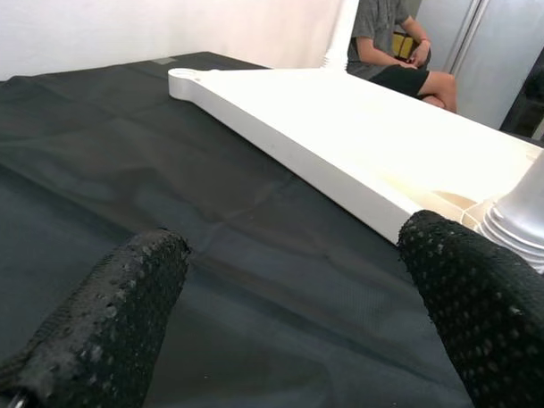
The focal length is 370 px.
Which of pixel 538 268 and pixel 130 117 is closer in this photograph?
pixel 538 268

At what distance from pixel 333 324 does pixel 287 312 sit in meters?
0.030

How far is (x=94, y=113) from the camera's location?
0.458 meters

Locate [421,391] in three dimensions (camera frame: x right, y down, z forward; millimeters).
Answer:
(81, 103, 198)

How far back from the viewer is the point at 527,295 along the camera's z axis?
0.206 ft

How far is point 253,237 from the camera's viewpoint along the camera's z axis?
289 mm

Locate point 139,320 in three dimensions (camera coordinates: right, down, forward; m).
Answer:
(-0.026, 0.023, 0.071)

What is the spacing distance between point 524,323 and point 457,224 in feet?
0.108

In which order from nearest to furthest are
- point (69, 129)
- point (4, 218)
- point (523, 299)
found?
point (523, 299), point (4, 218), point (69, 129)

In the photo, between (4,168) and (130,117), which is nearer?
(4,168)

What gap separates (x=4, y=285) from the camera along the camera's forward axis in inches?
8.37

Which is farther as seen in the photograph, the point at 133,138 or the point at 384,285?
the point at 133,138

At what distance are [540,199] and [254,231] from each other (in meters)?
0.196

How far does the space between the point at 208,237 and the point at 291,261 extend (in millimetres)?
66

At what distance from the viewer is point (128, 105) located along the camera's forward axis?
508 millimetres

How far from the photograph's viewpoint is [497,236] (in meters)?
0.246

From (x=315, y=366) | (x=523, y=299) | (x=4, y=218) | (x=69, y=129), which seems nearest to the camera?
(x=523, y=299)

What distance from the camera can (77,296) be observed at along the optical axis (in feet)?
0.215

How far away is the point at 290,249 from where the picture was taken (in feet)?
0.931

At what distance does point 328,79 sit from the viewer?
0.708m

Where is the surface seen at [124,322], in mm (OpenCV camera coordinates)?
(-26, 21, 65)

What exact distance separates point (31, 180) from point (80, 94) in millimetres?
265

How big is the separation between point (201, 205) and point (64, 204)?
0.347 ft
